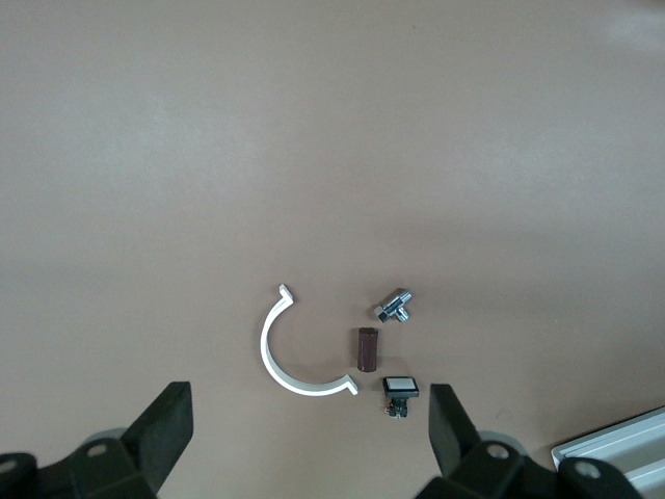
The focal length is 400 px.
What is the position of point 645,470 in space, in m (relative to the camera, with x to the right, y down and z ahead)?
(0.456, 0.318, 0.589)

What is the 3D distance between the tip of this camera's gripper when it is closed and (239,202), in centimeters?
44.7

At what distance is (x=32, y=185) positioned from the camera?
55.0cm

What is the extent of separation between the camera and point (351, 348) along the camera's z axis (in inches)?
24.42

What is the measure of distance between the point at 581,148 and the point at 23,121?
784 mm

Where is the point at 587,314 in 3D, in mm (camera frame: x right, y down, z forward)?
(402, 97, 638)

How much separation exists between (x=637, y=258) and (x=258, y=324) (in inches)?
23.59

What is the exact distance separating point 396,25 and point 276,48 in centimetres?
16.5

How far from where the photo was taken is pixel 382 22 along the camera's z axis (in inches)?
21.34

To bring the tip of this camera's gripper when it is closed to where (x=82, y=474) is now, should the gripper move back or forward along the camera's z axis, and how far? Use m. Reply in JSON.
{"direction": "back", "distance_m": 0.065}

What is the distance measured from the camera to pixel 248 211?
0.574 m

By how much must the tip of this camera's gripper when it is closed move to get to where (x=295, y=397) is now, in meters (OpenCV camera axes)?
(-0.052, 0.162, 0.464)

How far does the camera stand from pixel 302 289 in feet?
1.966

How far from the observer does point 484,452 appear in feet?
0.341

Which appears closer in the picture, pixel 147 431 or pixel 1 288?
pixel 147 431

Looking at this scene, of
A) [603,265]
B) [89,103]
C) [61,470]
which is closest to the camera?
[61,470]

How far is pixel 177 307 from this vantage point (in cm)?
59.2

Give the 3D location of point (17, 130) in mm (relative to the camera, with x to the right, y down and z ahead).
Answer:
(-428, -166, 536)

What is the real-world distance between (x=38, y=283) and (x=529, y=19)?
78.7 centimetres

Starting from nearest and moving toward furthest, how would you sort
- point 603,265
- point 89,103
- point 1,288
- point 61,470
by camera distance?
point 61,470 < point 89,103 < point 1,288 < point 603,265

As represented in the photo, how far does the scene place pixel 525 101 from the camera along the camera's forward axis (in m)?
0.573

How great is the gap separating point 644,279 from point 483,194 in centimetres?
30.4

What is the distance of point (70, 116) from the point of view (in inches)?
21.17

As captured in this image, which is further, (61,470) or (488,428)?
(488,428)

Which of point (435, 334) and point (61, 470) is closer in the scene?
point (61, 470)

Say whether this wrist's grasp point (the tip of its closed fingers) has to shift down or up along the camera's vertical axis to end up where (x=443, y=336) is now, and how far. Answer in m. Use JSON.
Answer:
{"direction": "down", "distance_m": 0.066}

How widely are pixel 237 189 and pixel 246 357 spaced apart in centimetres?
25.1
